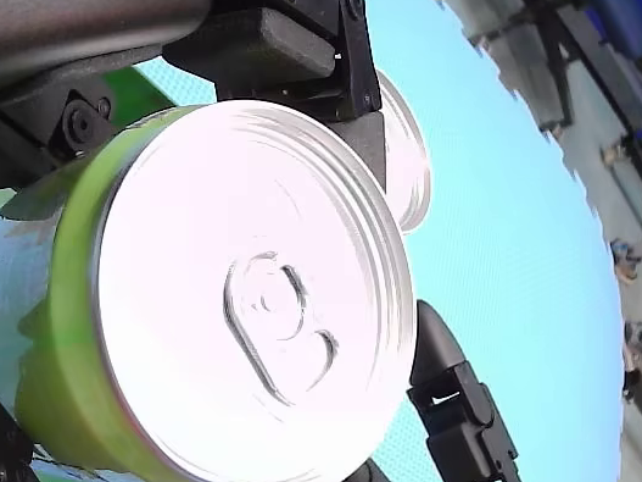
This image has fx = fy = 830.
| camera depth of the point at (601, 463) | 65.9 cm |
| less depth (the point at (552, 448) vs the point at (565, 51)) | The point at (552, 448) |
| Distance (the point at (608, 216), the point at (552, 448)) | 186.0 cm |
| farther from camera (the point at (608, 216) vs the point at (534, 327)) | The point at (608, 216) |
| relative depth the point at (574, 348) wrt the point at (375, 11) | 10.5 cm |
| the point at (534, 327)–the point at (574, 348) distance | 7.7 cm |
| the point at (565, 51)–the point at (375, 11) distance | 190.8 cm |
